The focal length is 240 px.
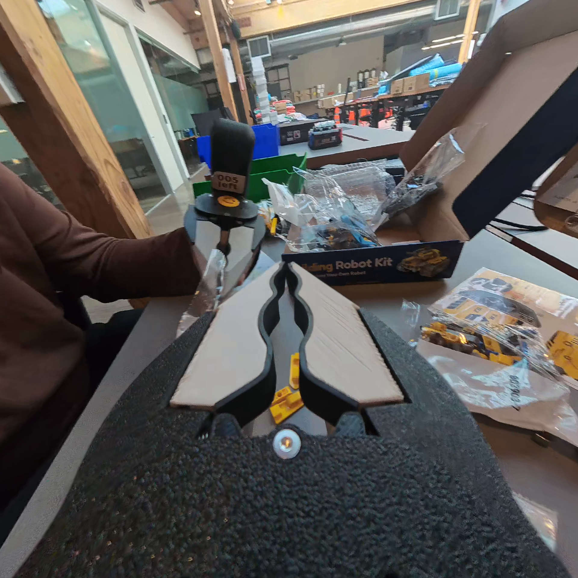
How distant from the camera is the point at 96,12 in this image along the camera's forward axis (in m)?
3.044

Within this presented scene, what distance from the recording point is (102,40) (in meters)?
3.223

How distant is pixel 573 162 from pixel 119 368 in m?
0.590

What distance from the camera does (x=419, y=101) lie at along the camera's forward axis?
2.762 metres

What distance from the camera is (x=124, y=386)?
0.897ft

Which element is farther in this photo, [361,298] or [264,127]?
[264,127]

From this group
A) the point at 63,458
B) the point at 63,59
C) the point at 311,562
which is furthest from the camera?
the point at 63,59

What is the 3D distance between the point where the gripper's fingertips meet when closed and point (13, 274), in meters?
0.383

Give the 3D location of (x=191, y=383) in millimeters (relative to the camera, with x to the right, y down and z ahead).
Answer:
(-28, 27, 68)

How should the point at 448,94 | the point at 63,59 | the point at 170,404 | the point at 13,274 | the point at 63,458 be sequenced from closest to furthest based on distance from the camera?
the point at 170,404, the point at 63,458, the point at 13,274, the point at 448,94, the point at 63,59

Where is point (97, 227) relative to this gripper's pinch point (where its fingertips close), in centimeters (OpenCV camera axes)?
(-72.3, -21.8, 76.6)

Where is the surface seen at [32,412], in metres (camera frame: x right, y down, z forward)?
(-0.315, 0.152, 0.298)

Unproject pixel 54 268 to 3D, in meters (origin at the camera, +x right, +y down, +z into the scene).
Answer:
(-0.347, -0.030, 0.360)

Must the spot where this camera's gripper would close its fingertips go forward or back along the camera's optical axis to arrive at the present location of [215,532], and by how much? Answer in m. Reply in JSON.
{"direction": "back", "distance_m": 0.113}

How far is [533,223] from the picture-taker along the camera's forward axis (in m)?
0.406

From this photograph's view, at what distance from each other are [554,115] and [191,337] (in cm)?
34.6

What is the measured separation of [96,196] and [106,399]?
2.925ft

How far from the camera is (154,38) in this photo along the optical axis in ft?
14.988

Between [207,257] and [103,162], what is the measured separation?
0.963m

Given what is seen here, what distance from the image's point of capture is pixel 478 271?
1.093 feet

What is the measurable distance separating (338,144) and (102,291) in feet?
2.936

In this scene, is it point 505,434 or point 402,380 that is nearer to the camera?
point 402,380

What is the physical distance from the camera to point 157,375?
0.070 meters

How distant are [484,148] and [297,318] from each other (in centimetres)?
41.5

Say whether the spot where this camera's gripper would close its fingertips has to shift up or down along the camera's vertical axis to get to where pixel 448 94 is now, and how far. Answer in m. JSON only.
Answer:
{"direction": "up", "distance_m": 0.343}

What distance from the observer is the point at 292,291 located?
0.126 m

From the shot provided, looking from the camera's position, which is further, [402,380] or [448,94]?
[448,94]
